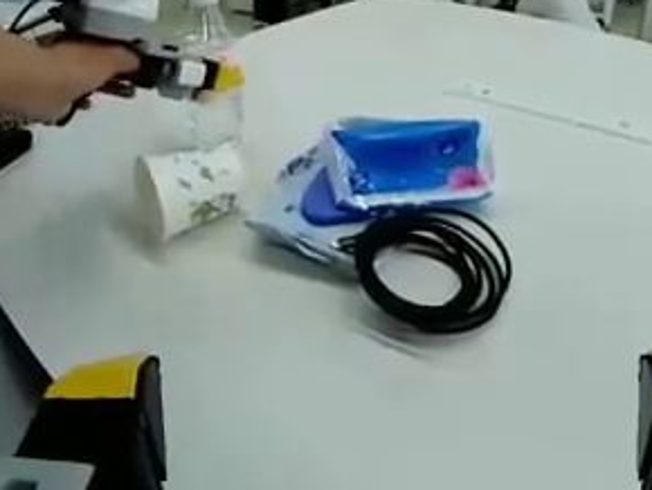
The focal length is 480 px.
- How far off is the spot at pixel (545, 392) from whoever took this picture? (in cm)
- ~25.4 cm
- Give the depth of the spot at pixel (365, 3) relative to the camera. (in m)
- ~1.094 m
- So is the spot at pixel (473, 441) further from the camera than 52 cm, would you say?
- nope
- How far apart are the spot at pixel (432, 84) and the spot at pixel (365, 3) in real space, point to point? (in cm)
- ~60.1 cm
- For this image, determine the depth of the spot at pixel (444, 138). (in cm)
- ~40.0 cm
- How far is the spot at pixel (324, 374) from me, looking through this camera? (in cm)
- ~28.3 cm
